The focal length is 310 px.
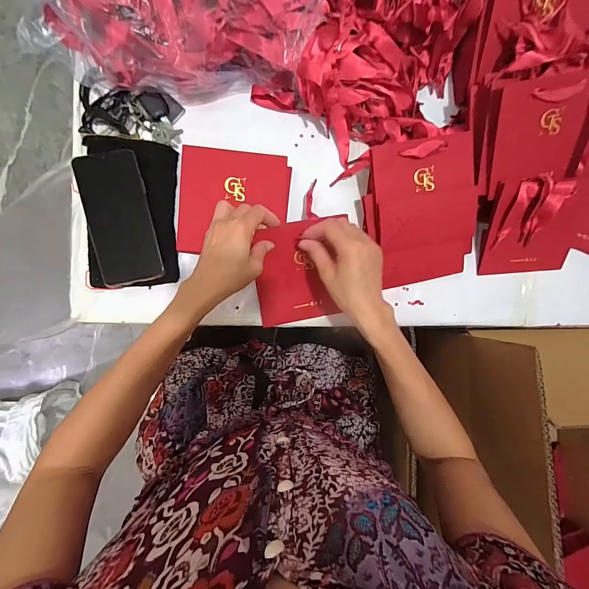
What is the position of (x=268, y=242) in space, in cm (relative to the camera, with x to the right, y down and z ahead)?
(-3.3, -6.7, 40.2)

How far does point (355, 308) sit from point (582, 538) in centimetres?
76.9

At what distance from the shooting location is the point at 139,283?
1.364ft

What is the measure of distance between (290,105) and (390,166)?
0.554ft

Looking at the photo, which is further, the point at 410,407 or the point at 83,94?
the point at 83,94

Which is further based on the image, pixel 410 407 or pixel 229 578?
pixel 410 407

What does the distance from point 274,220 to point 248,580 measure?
0.333 m

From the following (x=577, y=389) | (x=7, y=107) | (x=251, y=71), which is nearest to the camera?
(x=251, y=71)

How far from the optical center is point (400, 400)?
0.387 meters

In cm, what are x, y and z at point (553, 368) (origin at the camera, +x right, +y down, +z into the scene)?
(54.2, 15.6, 66.2)

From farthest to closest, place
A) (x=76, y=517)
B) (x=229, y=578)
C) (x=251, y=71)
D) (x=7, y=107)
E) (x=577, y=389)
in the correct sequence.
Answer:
(x=7, y=107) → (x=577, y=389) → (x=251, y=71) → (x=76, y=517) → (x=229, y=578)

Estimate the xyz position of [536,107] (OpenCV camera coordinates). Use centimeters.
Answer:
(30.4, -23.6, 39.5)

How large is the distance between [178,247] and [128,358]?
162mm

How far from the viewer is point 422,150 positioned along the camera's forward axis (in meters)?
0.412

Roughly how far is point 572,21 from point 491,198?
8.93 inches

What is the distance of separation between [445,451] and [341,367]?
0.722 ft

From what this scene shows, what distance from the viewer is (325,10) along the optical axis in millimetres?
386

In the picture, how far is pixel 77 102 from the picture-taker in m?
0.420

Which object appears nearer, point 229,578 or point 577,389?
point 229,578

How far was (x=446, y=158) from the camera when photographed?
0.422 metres

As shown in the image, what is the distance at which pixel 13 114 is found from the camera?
114.5 centimetres

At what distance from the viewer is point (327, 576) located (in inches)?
7.37

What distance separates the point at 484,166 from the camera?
43.2 cm
